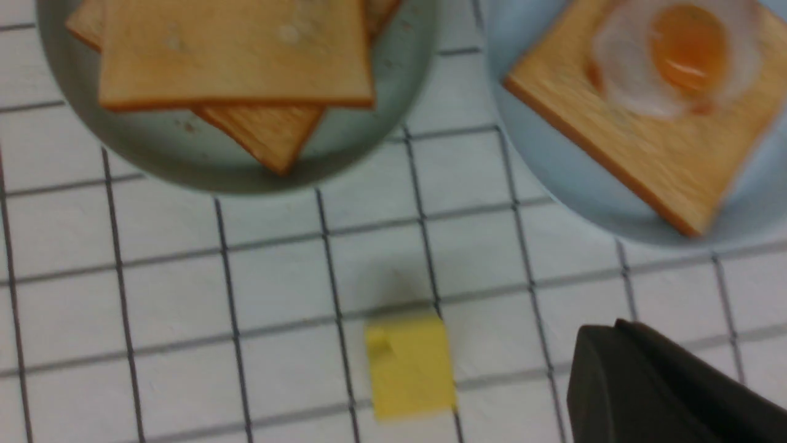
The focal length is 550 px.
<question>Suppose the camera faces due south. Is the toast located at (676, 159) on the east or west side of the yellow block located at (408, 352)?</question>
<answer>west</answer>
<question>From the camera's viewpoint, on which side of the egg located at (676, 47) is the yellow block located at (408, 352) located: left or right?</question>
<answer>left</answer>
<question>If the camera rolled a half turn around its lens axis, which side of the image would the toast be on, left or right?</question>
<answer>left</answer>
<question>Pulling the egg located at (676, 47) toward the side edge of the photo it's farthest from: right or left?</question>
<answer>left</answer>
